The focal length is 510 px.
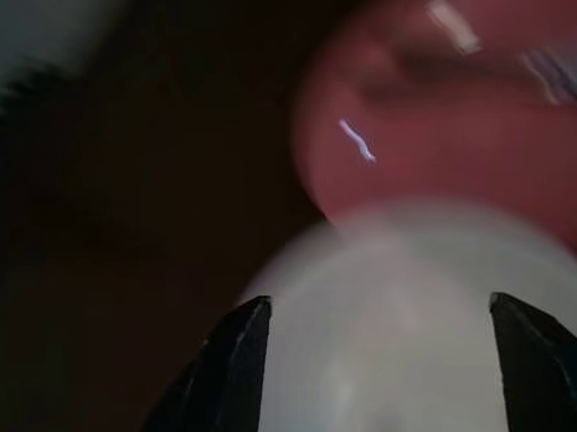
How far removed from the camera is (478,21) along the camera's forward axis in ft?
0.876

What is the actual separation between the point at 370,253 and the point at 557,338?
124 millimetres

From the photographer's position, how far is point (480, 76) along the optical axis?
259 millimetres

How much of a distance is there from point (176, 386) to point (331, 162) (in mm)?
205

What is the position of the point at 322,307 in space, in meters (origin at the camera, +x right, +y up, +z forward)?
(0.014, -0.037, 0.204)

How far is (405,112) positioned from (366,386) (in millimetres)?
148

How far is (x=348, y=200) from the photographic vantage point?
0.843ft

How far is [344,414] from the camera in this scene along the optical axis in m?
0.186

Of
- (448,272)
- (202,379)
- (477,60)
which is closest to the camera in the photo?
(202,379)

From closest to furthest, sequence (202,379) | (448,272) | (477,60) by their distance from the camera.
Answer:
(202,379) < (448,272) < (477,60)

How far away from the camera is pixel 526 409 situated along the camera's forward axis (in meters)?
0.085

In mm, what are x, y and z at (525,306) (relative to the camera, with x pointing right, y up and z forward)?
(48, -18, 98)

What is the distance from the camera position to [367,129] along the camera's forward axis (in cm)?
27.2

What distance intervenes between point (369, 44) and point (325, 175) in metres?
0.084

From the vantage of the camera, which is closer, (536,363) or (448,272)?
(536,363)

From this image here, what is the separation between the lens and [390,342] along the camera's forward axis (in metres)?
0.191

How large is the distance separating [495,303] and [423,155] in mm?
153

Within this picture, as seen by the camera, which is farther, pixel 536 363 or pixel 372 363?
pixel 372 363

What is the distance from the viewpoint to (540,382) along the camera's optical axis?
0.080 m

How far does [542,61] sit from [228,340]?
0.229m

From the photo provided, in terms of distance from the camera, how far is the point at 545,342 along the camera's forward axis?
0.081 m

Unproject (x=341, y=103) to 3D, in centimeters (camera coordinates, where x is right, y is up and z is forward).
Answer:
(3.0, 6.3, 28.6)

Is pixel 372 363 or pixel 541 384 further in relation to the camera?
pixel 372 363
